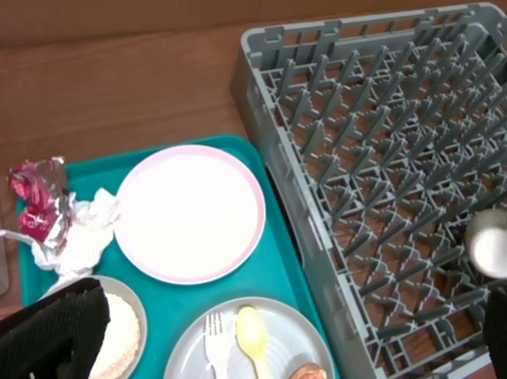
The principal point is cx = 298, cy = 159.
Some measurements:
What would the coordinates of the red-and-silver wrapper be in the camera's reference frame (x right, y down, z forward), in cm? (-29.1, 2.1, 44.5)
